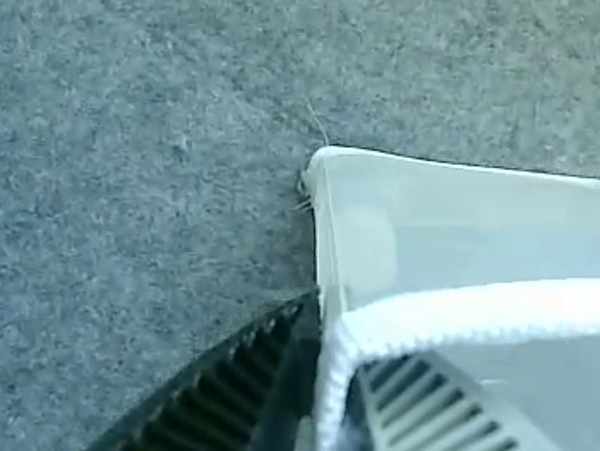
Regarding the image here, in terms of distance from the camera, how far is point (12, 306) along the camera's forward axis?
0.301 m

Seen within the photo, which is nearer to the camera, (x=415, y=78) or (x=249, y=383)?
(x=249, y=383)

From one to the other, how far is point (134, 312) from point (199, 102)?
0.284 ft

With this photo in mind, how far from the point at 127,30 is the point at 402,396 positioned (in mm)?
249

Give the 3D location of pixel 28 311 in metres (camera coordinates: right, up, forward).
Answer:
(-0.102, -0.032, 0.301)

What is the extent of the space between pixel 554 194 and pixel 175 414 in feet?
0.750

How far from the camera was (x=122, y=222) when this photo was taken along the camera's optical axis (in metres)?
0.305

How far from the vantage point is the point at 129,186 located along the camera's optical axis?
30.7 cm

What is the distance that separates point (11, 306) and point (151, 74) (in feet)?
0.342

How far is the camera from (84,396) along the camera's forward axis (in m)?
0.295

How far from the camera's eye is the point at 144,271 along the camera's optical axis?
30.2 centimetres

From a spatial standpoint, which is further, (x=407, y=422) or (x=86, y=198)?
(x=86, y=198)

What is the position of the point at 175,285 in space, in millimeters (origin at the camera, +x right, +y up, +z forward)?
(-47, -23, 301)

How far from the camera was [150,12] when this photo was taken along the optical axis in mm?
318

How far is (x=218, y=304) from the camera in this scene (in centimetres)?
29.9

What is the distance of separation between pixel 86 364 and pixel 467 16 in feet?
0.668

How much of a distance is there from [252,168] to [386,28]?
80mm

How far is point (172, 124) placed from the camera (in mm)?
311

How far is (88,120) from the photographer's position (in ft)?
1.023

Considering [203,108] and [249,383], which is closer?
[249,383]

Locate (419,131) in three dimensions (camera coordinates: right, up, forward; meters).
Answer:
(0.048, 0.038, 0.307)
